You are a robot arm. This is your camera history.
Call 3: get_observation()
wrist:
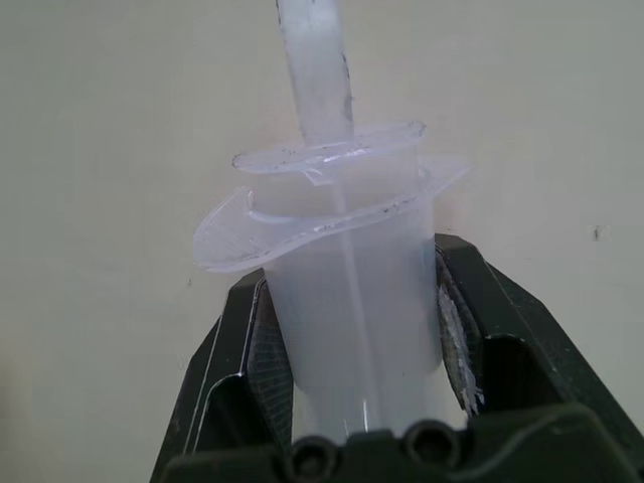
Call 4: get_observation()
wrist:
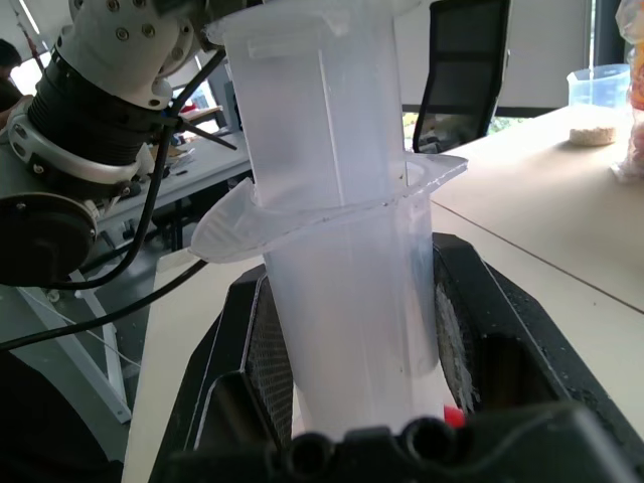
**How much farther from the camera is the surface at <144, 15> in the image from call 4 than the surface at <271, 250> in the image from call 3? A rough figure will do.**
9 centimetres

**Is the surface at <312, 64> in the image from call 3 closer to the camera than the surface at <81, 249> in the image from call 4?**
yes

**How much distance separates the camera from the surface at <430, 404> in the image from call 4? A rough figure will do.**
9 centimetres

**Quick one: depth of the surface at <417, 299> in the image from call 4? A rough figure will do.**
8 centimetres

